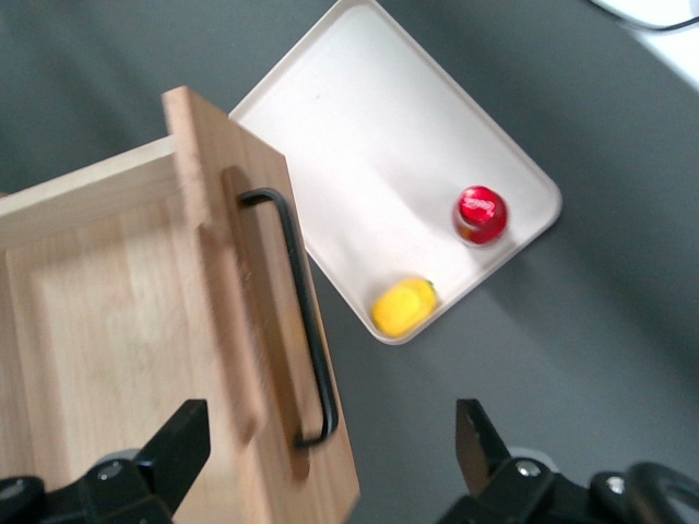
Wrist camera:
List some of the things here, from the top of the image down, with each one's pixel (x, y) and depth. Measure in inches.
white tray: [379, 144]; 20.7 in
wooden drawer: [137, 284]; 13.0 in
yellow toy lemon: [403, 307]; 18.6 in

